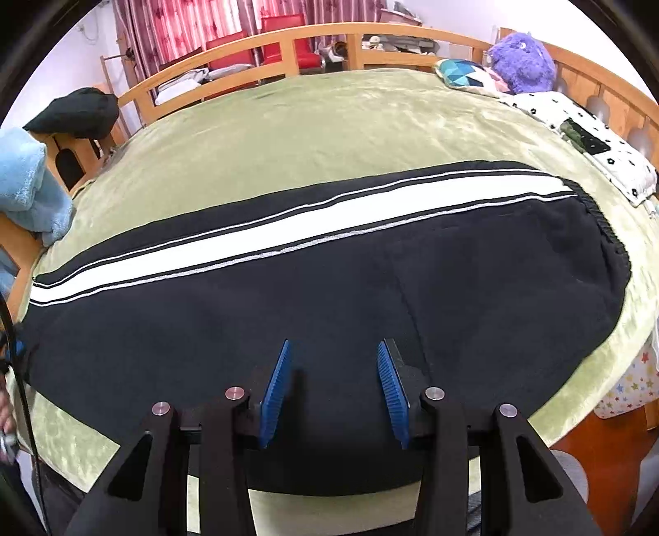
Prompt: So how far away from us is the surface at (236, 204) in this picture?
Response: 24.0 cm

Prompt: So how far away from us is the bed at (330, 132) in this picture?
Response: 41.0 cm

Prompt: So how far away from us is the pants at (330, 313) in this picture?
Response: 16.7 cm

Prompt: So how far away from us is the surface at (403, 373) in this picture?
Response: 8.9 cm

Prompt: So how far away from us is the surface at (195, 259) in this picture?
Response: 21.1 cm

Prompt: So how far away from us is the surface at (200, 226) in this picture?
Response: 23.2 cm

